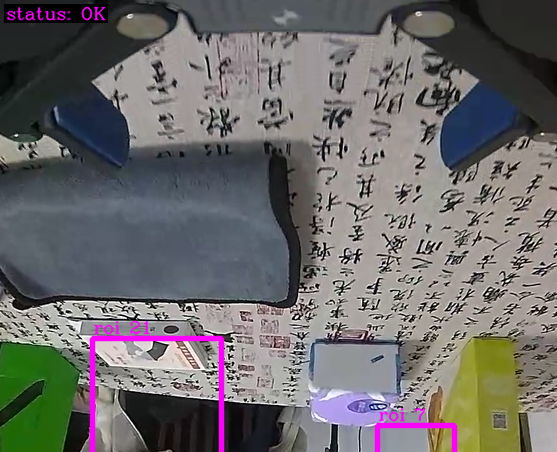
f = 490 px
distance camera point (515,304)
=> 17.3 in
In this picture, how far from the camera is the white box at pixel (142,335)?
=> 20.0 in
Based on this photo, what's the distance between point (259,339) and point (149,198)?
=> 11.0 in
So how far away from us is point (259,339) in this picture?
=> 21.2 in
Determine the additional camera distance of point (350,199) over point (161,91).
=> 2.6 in
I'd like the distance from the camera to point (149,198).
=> 12.1 in
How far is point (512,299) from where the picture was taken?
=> 17.0 in
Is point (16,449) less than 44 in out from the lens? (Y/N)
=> Y
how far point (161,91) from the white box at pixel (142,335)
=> 12.5 in
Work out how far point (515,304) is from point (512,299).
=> 0.4 in
